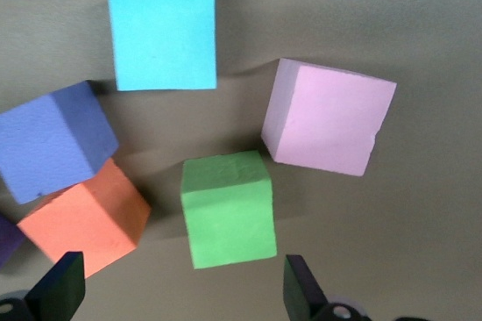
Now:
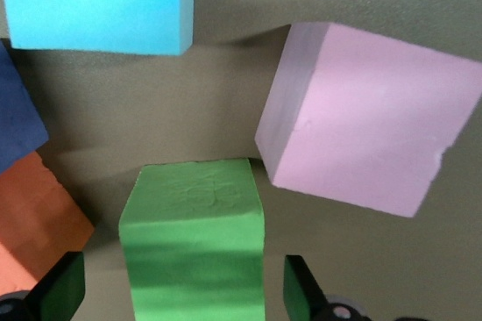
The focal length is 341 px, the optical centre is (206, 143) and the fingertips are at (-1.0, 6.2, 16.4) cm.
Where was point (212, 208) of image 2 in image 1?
[238, 180]
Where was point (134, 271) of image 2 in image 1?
[191, 223]
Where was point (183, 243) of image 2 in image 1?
[222, 203]
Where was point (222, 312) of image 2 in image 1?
[248, 248]
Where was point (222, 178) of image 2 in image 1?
[241, 163]
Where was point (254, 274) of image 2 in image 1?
[267, 220]
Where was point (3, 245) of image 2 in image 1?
[106, 213]
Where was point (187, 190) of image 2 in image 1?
[220, 172]
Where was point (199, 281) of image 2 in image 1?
[232, 227]
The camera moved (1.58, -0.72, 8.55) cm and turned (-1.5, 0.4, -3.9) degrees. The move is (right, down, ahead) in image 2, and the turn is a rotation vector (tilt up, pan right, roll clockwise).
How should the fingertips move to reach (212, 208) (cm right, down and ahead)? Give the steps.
In image 1: (238, 180)
Lens distortion: small
Corrected for the turn = (238, 180) rotated by (1.5, -0.4, 3.9) degrees = (233, 173)
Parallax in y = 173 - 208 = -35 px
Pixels from centre = 173 - 143 = 30 px
Depth = (focal length * move down - pixels from centre * move ahead) / parallax = (341 * (-0.72) - 30 * 8.55) / (-35) = (-245.52 - 256.5) / (-35) = -502.02 / (-35) = 14.3 cm
Right of the camera = (x - centre x) * depth / focal length = (212 - 206) * 14.3 / 341 = 0.3 cm
Down from the camera = (y - centre y) * depth / focal length = (208 - 143) * 14.3 / 341 = 2.7 cm
Offset = (right, down, depth) - fingertips = (0.3, 2.7, 14.3) - (-1.0, 6.2, 16.4) = (1.3, -3.5, -2.1) cm
Between the fingers? no
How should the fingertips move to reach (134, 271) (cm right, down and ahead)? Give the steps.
In image 1: (191, 223)
Lens distortion: small
Corrected for the turn = (191, 223) rotated by (1.5, -0.4, 3.9) degrees = (184, 212)
Parallax in y = 212 - 271 = -59 px
Pixels from centre = 212 - 143 = 69 px
Depth = (focal length * move down - pixels from centre * move ahead) / parallax = (341 * (-0.72) - 69 * 8.55) / (-59) = (-245.52 - 589.95) / (-59) = -835.47 / (-59) = 14.2 cm
Right of the camera = (x - centre x) * depth / focal length = (134 - 206) * 14.2 / 341 = -3.0 cm
Down from the camera = (y - centre y) * depth / focal length = (271 - 143) * 14.2 / 341 = 5.3 cm
Offset = (right, down, depth) - fingertips = (-3.0, 5.3, 14.2) - (-1.0, 6.2, 16.4) = (-2.0, -0.9, -2.2) cm
Between the fingers? maybe
